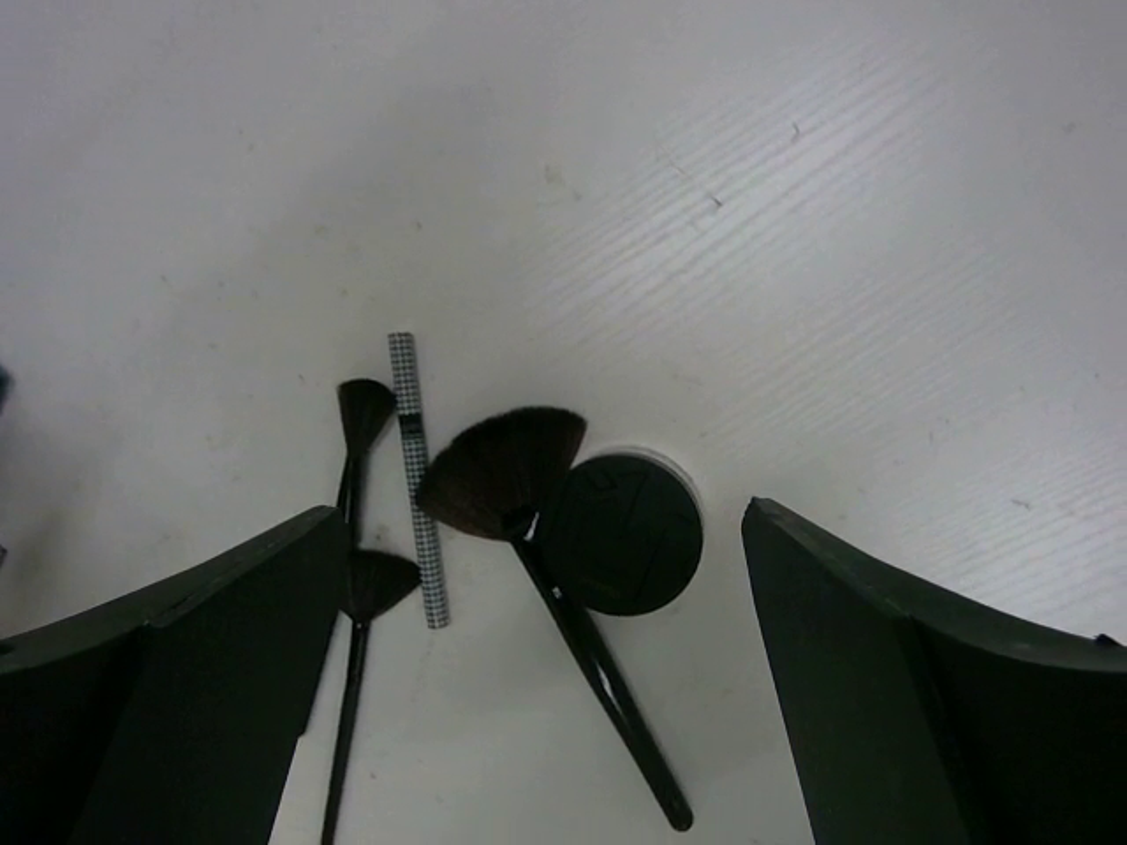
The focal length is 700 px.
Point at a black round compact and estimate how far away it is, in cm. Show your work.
Location: (620, 536)
Endpoints: (566, 591), (679, 477)
Size in the image = sqrt((679 - 566)^2 + (591 - 477)^2) = 161 px
Actual size: about 6.2 cm
Distance from the camera = focal length * actual size / size in the image = 700 * 6.2 / 161 = 27.0 cm
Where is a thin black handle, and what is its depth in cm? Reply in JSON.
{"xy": [576, 625], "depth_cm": 28.8}
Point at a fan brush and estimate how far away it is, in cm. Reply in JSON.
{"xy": [495, 476], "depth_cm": 28.6}
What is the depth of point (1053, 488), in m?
0.25
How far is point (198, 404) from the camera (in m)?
0.33
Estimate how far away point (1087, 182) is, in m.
0.24
